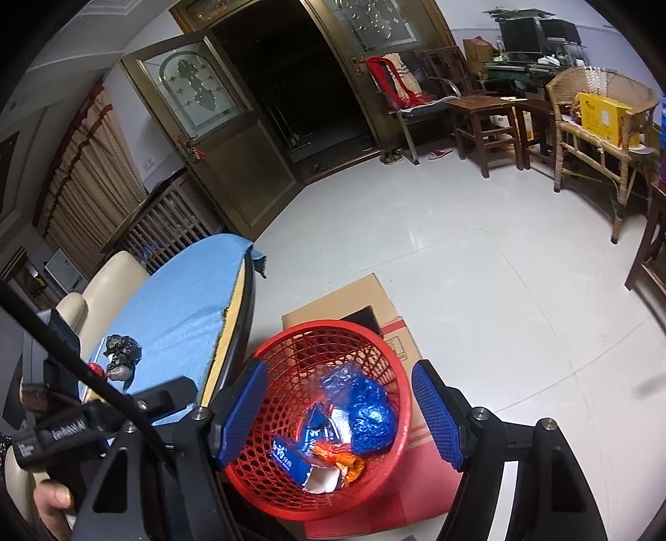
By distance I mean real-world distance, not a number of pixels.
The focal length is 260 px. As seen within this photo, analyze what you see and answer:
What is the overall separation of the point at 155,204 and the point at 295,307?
5.493ft

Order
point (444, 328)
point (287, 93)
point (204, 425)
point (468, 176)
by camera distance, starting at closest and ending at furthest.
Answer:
1. point (204, 425)
2. point (444, 328)
3. point (468, 176)
4. point (287, 93)

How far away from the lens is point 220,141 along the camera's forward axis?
1620 millimetres

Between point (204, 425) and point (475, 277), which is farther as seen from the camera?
point (475, 277)

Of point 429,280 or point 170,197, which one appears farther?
point 170,197

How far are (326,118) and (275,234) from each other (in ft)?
7.585

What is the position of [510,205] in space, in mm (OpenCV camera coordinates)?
(943, -477, 1100)

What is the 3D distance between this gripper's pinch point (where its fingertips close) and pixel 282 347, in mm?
232

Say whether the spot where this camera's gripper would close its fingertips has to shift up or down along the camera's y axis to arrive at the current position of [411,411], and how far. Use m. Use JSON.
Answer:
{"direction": "down", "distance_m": 0.072}

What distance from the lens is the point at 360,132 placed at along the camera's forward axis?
3.132 meters

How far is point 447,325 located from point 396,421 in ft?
2.226

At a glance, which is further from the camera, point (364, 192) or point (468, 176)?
point (364, 192)

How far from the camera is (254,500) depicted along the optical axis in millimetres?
187

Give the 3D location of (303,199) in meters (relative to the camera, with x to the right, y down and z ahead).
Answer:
(-0.304, -0.857, 2.239)

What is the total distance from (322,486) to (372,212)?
1562 mm

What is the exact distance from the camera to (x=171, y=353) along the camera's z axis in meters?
0.353

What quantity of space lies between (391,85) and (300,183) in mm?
1335

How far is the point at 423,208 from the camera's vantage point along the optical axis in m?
1.400

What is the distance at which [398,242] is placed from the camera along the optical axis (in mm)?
1291

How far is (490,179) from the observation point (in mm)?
1317

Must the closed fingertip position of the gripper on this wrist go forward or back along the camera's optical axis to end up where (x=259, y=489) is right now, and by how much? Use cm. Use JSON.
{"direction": "forward", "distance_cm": 8.8}

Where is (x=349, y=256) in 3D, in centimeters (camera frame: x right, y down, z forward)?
(6.9, -19.7, 138.9)

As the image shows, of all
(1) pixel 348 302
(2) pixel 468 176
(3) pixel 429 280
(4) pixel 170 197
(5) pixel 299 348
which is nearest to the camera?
(5) pixel 299 348

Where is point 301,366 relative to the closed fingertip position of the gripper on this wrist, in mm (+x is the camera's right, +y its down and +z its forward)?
(-53, 72, 239)

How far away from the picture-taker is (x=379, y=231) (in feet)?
4.686

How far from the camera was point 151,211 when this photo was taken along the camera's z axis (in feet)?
5.821

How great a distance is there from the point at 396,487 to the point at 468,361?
0.609 metres
